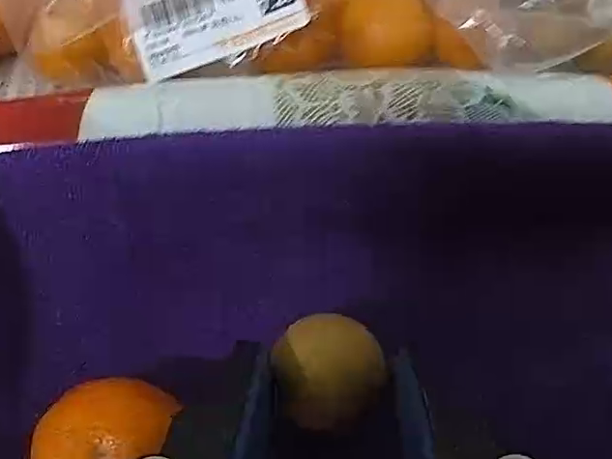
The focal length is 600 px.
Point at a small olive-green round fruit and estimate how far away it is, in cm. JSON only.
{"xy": [329, 362], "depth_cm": 11.9}
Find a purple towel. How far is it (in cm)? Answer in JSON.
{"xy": [570, 279], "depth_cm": 16.3}
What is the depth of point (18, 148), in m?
0.138
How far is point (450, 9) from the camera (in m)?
0.191
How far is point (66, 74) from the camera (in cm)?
18.3
